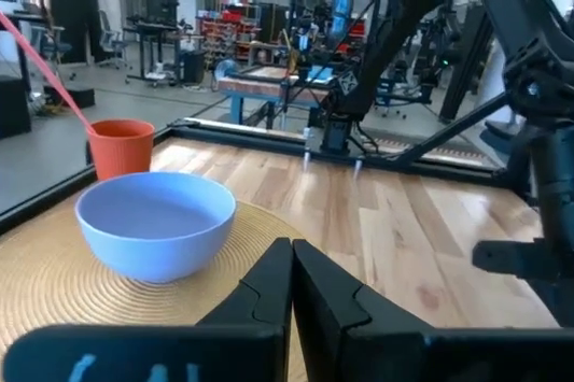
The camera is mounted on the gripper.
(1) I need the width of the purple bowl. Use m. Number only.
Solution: 0.128
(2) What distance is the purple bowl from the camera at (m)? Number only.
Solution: 0.399
